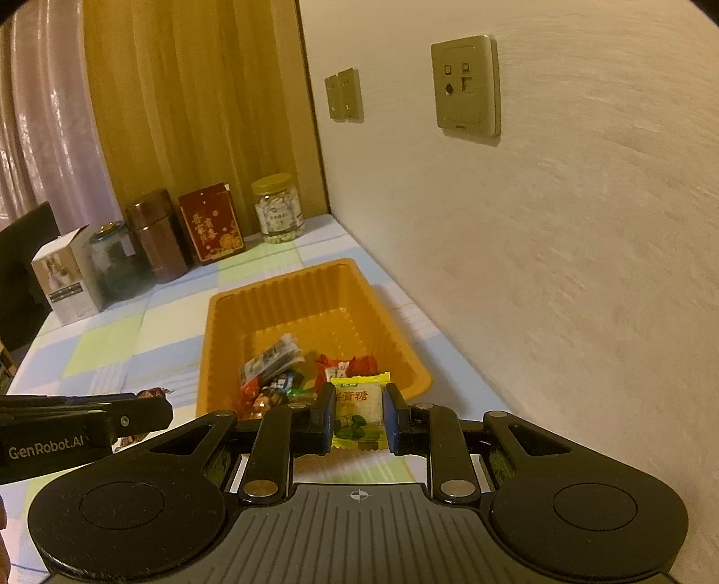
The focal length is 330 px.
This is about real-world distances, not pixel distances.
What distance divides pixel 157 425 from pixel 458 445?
5.95 inches

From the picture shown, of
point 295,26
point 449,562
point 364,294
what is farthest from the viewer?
point 295,26

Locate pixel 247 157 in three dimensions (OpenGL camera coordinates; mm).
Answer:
(-253, 358, -690)

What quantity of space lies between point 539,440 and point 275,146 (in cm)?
78.9

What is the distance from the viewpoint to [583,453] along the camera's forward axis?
6.0cm

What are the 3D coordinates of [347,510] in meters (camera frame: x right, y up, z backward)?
(-0.002, -0.035, -0.052)

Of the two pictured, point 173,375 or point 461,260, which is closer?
point 461,260

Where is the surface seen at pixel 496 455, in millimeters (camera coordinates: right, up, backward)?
(35, -36, -74)

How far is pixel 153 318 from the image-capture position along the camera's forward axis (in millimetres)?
564

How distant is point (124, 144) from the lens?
558 millimetres

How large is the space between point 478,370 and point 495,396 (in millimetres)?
40

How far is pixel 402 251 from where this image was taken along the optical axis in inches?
18.80

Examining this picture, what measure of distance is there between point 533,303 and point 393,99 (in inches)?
11.24

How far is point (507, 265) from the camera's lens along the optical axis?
0.874 feet

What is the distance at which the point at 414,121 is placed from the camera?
324 mm

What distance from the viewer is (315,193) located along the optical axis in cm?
79.7

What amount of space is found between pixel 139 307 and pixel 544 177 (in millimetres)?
726

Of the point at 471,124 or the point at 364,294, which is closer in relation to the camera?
the point at 471,124

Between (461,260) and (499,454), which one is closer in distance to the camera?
(499,454)

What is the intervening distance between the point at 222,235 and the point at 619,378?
720 mm

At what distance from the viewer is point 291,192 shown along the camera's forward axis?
686mm

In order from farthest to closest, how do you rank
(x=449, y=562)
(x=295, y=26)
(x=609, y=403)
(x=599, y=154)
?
(x=295, y=26) > (x=609, y=403) > (x=599, y=154) > (x=449, y=562)

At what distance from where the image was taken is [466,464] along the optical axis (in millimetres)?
66
